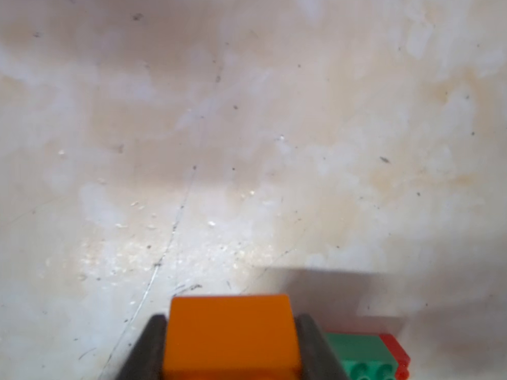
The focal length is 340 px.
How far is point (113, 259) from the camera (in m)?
0.177
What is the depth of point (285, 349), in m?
0.079
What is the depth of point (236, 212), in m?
0.185
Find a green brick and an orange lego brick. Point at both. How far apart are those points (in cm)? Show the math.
Green brick: pixel (365, 357), depth ≈ 18.5 cm
Orange lego brick: pixel (232, 365), depth ≈ 7.7 cm
Offset across the image ≈ 9.6 cm
Depth offset = 18.5 − 7.7 = 10.8 cm
Total distance = √(offset across the image² + depth offset²) = √(9.6² + 10.8²) = 14.4 cm
